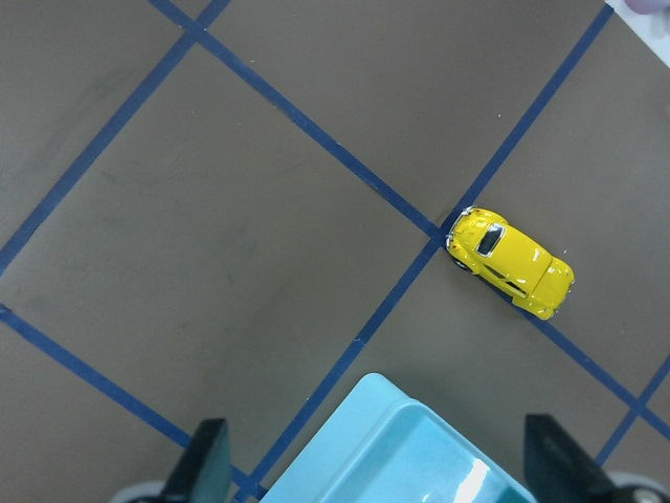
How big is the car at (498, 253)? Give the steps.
Actual size ≈ 10.4 cm
Endpoints: (453, 223), (564, 299)
Size in the image = √((564 - 453)² + (299 - 223)²) = 135 px
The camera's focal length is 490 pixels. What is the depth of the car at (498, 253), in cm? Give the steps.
Depth = focal length · actual size / size in the image = 490 · 10.4 / 135 = 37.7 cm
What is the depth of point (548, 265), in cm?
36.0
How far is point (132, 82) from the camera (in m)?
0.343
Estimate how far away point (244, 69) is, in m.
0.354
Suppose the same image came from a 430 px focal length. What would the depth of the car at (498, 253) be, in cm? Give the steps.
Depth = focal length · actual size / size in the image = 430 · 10.4 / 135 = 33.1 cm
